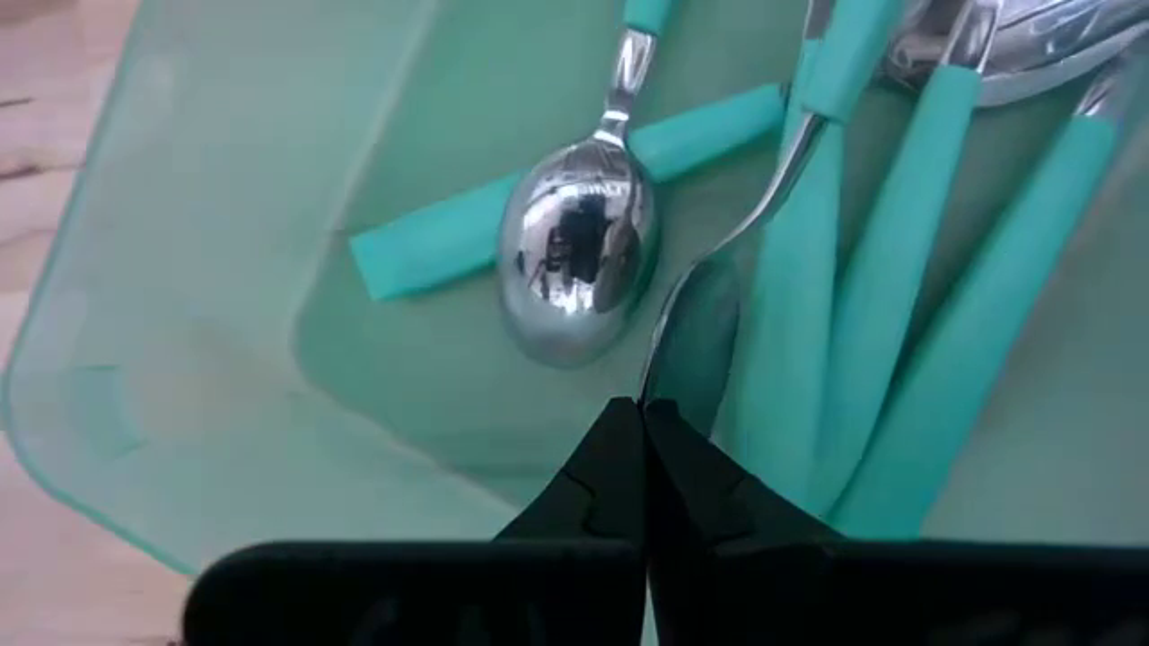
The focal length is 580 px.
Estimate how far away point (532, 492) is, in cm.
16.1
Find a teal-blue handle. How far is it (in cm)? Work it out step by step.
Position in the image: (963, 352)
Edges: (943, 310), (1012, 345)
Size in the image = sqrt((1012 - 943)^2 + (345 - 310)^2) = 77 px
Real size ≈ 1.6 cm
Depth = focal length * real size / size in the image = 580 * 1.6 / 77 = 12.1 cm
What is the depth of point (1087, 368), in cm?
12.6
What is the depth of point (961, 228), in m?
0.132
